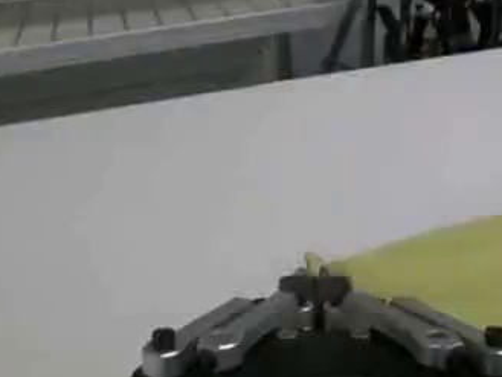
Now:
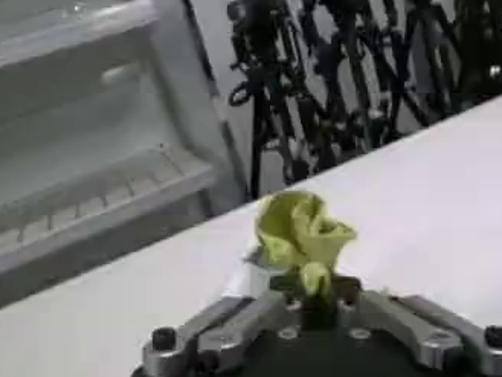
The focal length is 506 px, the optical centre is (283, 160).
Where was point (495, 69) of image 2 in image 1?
out of view
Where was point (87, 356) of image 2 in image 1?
[300, 211]
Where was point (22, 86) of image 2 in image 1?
out of view
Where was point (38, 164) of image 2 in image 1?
out of view
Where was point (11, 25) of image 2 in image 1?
out of view
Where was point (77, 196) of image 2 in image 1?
out of view
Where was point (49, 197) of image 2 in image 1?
out of view
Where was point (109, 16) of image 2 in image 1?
out of view
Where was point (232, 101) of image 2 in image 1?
out of view
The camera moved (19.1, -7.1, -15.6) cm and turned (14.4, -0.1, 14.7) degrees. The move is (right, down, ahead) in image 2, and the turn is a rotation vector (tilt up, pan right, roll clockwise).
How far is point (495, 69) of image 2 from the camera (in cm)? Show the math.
In image 1: out of view, so can't triangulate
Depth ≈ 140.8 cm
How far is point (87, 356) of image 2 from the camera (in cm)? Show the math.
In image 1: (300, 211)
Lens distortion: small
Without the rotation = (300, 211) rotated by (-14.4, 0.1, -14.7) degrees = (332, 338)
Shift in x = 332 - 87 = 245 px
Pixels from centre = 332 - 283 = 49 px
Depth = (focal length · move right - pixels from centre · move ahead) / shift = (506 · 19.1 - 49 · (-15.6)) / 245 = (9664.6 - (-764.4)) / 245 = 10429 / 245 = 42.6 cm
